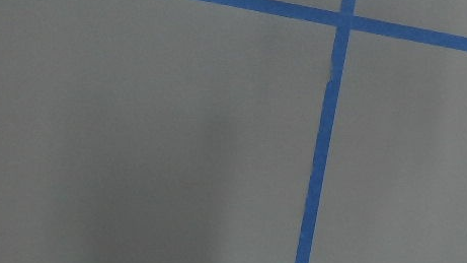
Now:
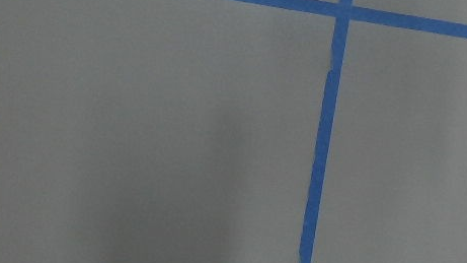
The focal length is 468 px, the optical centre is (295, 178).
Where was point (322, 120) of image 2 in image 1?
[321, 131]
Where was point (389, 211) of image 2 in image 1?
[386, 225]
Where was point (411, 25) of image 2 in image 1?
[413, 37]
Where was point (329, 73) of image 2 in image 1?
[329, 84]
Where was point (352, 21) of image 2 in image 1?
[352, 31]
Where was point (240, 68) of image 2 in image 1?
[238, 76]
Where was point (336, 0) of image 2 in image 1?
[337, 9]
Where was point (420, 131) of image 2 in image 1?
[419, 144]
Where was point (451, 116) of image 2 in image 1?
[450, 129]
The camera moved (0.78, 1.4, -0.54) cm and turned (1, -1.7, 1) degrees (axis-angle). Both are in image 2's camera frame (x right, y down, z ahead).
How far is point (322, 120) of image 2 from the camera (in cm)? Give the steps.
In image 1: (321, 131)
Lens distortion: small
With the camera's turn undone = (321, 131) rotated by (-1, 1.7, -1) degrees = (334, 139)
Shift in y = 139 − 120 = 19 px
Pixels from centre = 139 − 178 = -39 px
Depth = (focal length × move down − pixels from centre × move ahead) / shift = (468 × 1.4 − (-39) × (-0.54)) / 19 = (655.2 − 21.06) / 19 = 634.14 / 19 = 33.4 cm
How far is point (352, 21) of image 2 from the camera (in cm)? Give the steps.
In image 1: (352, 31)
Lens distortion: small
With the camera's turn undone = (352, 31) rotated by (-1, 1.7, -1) degrees = (363, 38)
Shift in y = 38 − 21 = 17 px
Pixels from centre = 38 − 178 = -140 px
Depth = (focal length × move down − pixels from centre × move ahead) / shift = (468 × 1.4 − (-140) × (-0.54)) / 17 = (655.2 − 75.6) / 17 = 579.6 / 17 = 34.1 cm
